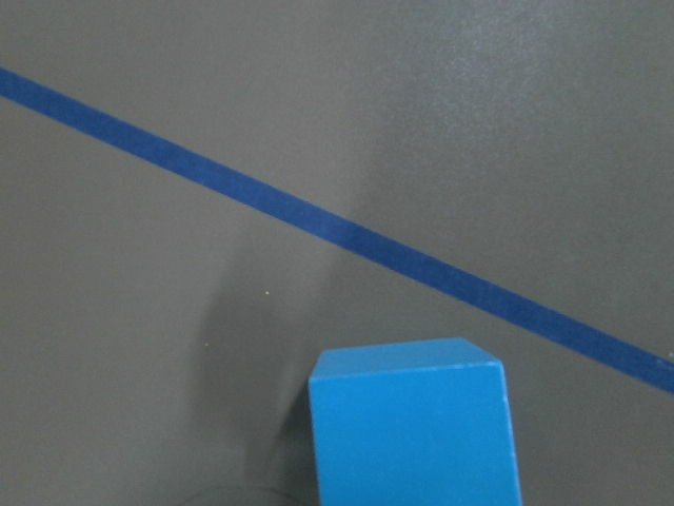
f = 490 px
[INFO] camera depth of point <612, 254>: 163 mm
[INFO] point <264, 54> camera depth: 169 mm
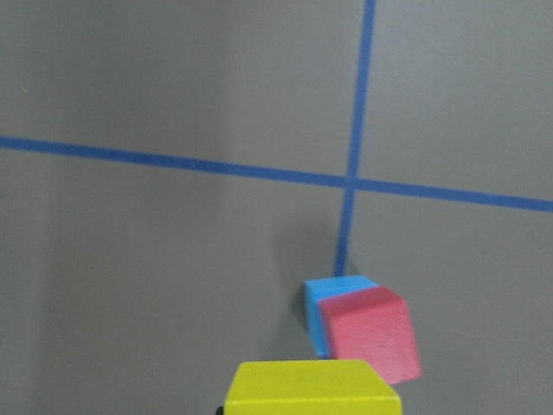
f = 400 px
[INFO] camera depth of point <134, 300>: 340 mm
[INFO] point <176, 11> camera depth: 342 mm
